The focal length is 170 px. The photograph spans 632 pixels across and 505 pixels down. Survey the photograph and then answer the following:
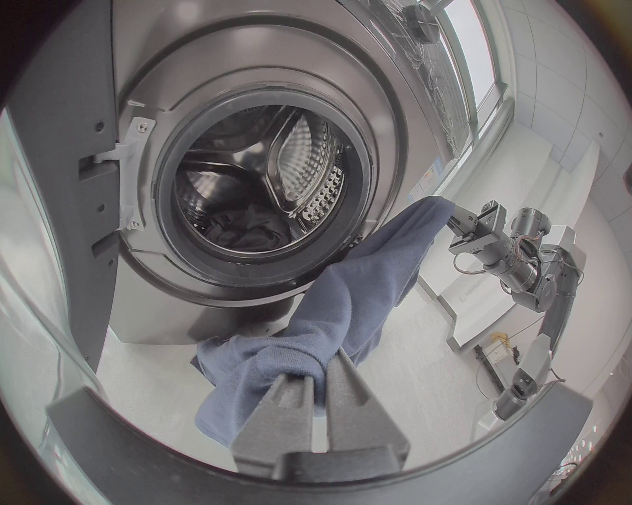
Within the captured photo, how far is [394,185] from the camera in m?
0.295

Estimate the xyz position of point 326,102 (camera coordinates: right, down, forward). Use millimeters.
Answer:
(13, -166, 151)

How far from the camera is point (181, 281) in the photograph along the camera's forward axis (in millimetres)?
242

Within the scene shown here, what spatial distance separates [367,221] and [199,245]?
32.5cm

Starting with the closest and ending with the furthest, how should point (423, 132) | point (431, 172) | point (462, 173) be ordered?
point (423, 132) → point (431, 172) → point (462, 173)

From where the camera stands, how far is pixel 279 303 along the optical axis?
42.0 cm

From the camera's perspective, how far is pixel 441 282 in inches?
76.21

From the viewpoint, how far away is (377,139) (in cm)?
21.4

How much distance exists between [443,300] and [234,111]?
9.288ft

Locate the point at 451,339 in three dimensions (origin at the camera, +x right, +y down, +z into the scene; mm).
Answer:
(1348, 857, 1288)

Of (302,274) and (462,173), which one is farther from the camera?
(462,173)

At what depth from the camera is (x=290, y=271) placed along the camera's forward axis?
359mm

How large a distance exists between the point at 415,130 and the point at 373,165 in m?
0.099

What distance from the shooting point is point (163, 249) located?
0.616 ft

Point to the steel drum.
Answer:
[296,158]

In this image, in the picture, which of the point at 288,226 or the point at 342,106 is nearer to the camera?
the point at 342,106

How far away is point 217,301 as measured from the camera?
0.311m

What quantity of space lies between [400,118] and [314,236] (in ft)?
0.930
